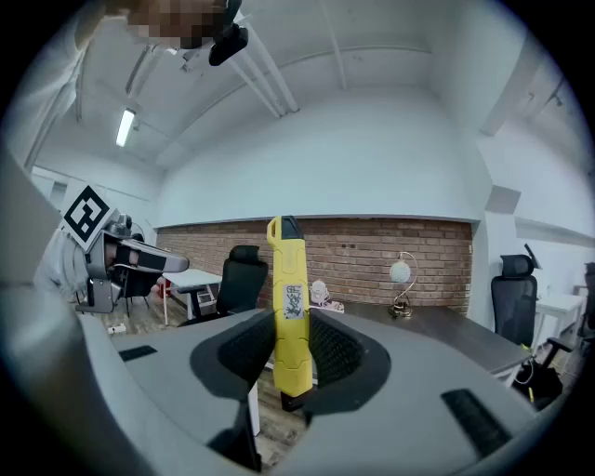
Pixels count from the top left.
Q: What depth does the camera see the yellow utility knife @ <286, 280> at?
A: Close to 10.8 centimetres.
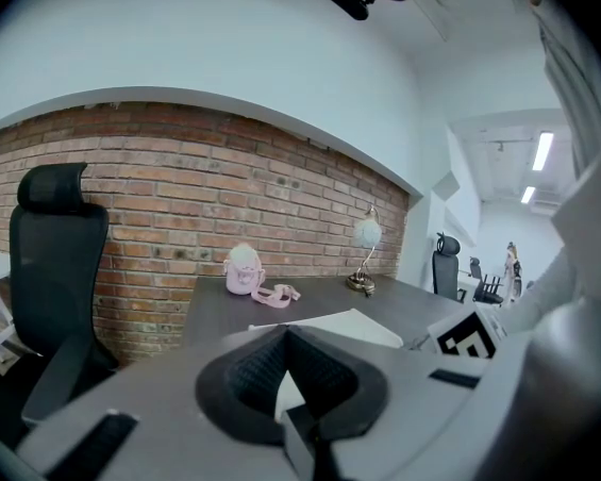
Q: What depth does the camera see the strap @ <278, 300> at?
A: Close to 48.3 centimetres.
